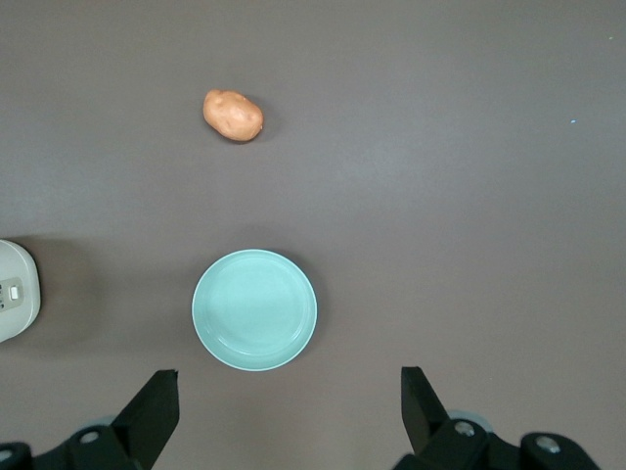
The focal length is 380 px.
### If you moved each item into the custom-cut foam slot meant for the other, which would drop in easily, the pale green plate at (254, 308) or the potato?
the potato

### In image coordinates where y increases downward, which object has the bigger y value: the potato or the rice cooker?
the rice cooker

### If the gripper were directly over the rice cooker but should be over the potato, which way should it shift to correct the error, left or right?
right

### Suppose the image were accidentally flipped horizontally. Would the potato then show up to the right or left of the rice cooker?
left

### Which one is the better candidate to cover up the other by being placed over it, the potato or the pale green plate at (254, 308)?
the pale green plate

